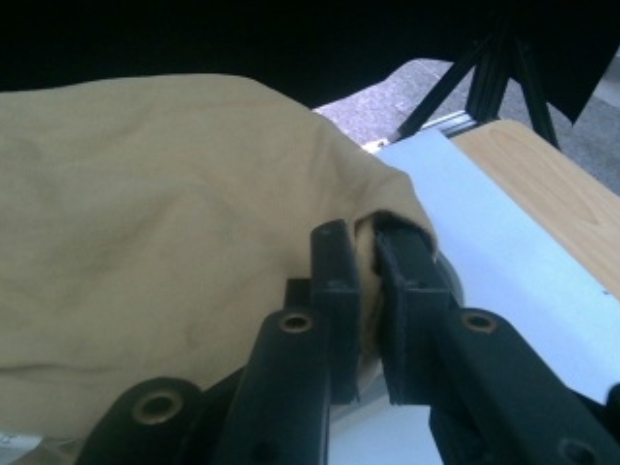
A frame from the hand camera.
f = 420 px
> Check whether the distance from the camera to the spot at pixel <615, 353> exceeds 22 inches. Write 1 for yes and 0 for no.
0
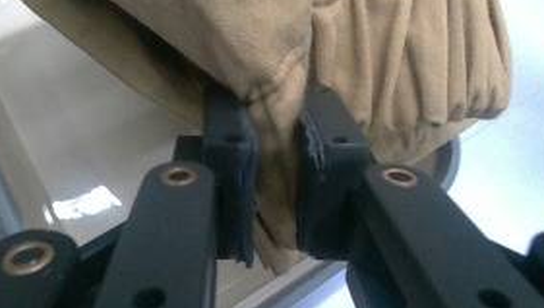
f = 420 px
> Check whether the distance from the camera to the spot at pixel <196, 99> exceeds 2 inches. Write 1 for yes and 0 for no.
1
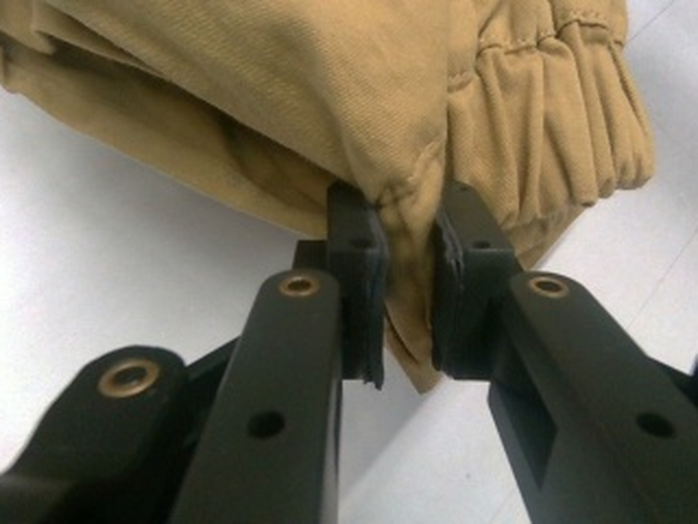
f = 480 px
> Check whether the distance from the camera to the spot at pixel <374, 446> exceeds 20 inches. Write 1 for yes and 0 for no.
0
